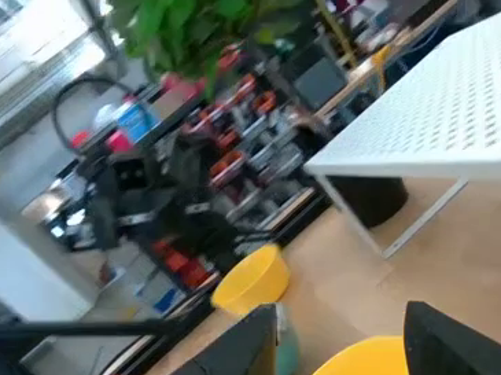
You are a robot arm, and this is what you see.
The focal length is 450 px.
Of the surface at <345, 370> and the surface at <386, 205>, the surface at <386, 205> is lower.
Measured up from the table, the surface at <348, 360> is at four centimetres.
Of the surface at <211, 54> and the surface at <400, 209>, the surface at <400, 209> is lower.
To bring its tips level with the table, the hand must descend seventeen centimetres.
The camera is twenty-three centimetres above the table.
